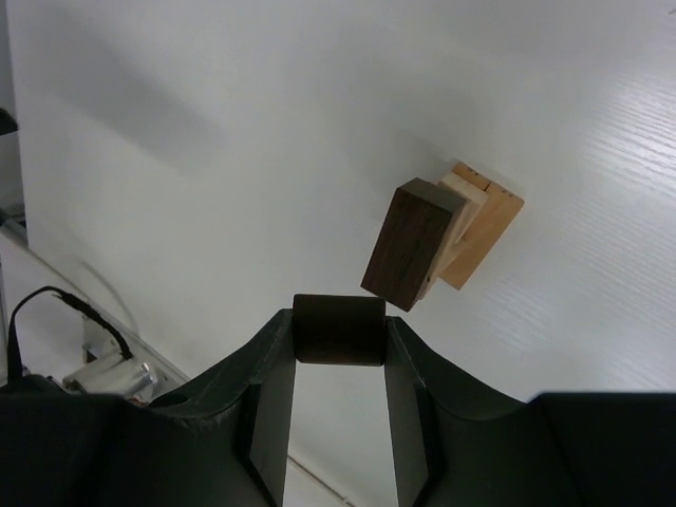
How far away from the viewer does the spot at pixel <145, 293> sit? 501 mm from the camera.
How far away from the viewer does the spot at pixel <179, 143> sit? 391 mm from the camera.
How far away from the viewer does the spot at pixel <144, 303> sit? 510 mm from the camera.
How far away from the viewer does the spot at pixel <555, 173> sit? 254 mm from the camera.
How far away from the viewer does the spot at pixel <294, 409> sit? 445 mm from the camera.
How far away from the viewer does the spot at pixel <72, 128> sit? 459 mm from the camera.
